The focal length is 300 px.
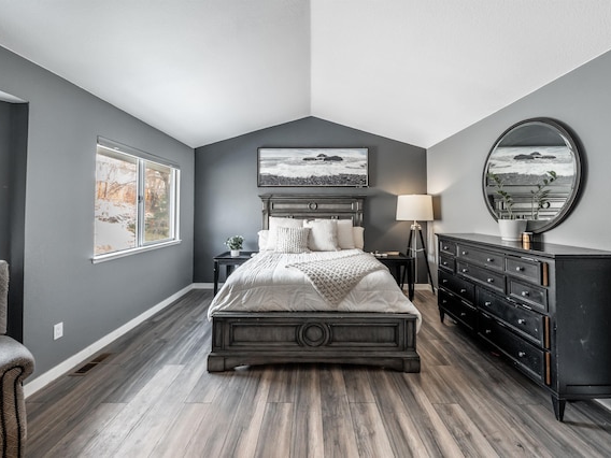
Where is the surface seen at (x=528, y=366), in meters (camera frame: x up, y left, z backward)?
(-0.94, -1.52, -2.02)

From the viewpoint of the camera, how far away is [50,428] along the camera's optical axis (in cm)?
182

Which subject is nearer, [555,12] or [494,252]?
[555,12]

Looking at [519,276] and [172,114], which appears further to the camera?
[172,114]

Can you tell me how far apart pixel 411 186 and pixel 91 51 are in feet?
14.1

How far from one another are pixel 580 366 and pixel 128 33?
3647 mm

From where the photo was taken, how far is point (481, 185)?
342 cm

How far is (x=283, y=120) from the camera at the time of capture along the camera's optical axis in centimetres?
489

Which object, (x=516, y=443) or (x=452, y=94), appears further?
(x=452, y=94)

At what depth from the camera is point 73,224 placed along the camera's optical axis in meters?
2.61

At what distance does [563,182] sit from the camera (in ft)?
7.52

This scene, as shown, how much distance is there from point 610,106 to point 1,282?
3.80 meters

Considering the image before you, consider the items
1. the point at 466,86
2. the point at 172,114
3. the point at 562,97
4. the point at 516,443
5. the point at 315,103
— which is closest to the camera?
the point at 516,443

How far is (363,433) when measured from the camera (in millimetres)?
1720

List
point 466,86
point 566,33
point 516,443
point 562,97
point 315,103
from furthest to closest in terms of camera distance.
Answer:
1. point 315,103
2. point 466,86
3. point 562,97
4. point 566,33
5. point 516,443

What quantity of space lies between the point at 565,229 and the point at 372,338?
1.72m

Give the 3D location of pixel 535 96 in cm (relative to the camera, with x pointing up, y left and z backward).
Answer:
(116, -201, -260)

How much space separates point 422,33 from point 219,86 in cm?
202

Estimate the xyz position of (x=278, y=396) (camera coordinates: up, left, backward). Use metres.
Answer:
(-1.16, 0.19, -2.11)

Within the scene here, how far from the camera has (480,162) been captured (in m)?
3.46

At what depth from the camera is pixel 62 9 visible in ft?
6.01

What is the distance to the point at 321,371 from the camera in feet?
7.99

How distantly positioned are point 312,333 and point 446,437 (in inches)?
44.3
